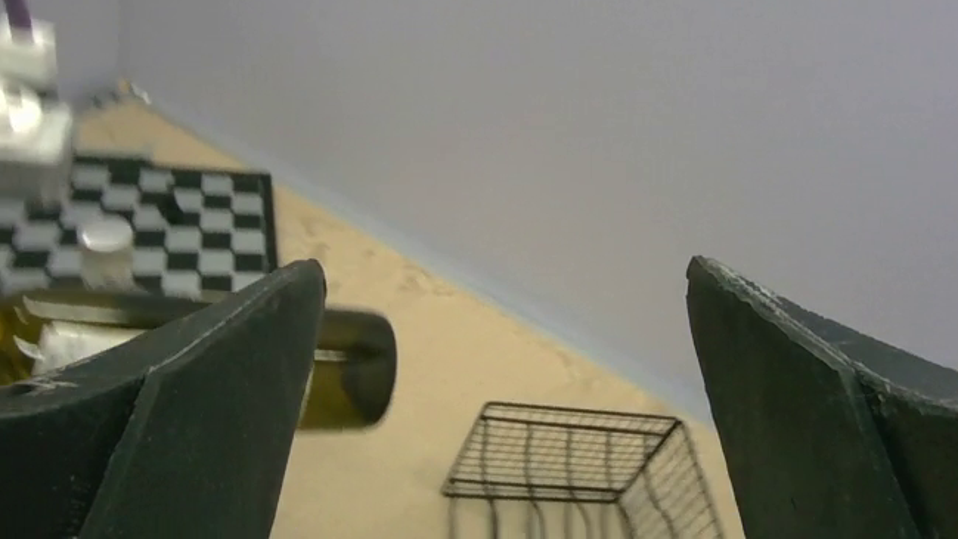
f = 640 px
- How far is the bottle @ (x=37, y=331) laterally from where the fingertips are? Use cm. Reply in plain English.
- To be in line with the bottle @ (x=37, y=331), the fingertips should slide 21.1 cm left.
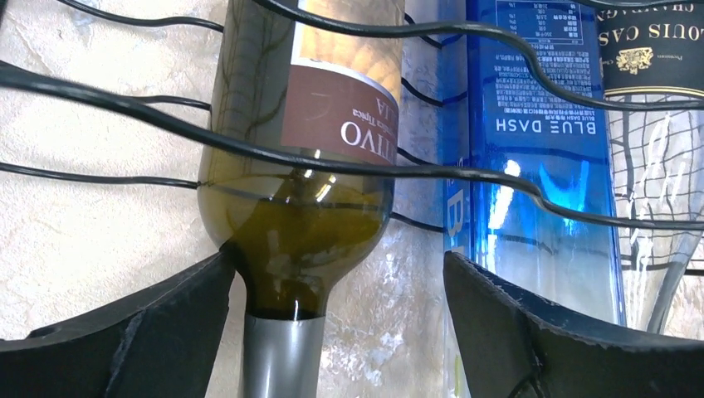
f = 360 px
- How far is the wine bottle @ (x=306, y=91) laterally from where the fingertips are? Use cm. Reply in plain English.
- To be in line with the wine bottle @ (x=306, y=91), the fingertips should slide 0.7 cm left.
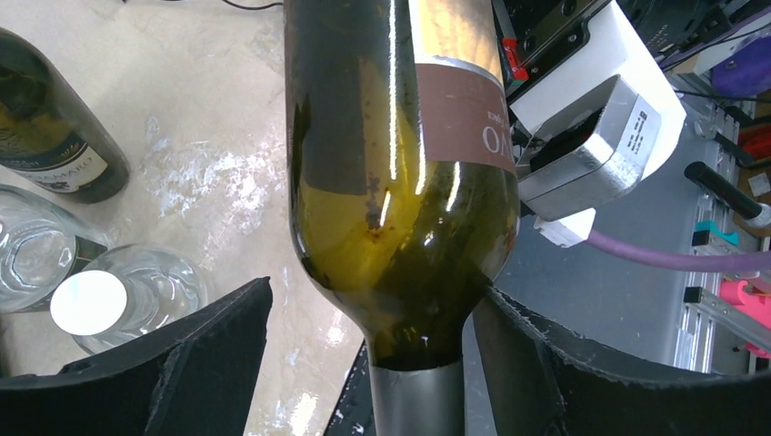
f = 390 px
- How far is the bottle @ (x=405, y=200) laterally from where the fingertips are? Use cm. Reply in plain English.
- To be in line with the bottle @ (x=405, y=200), the fingertips should slide 1.1 cm right.
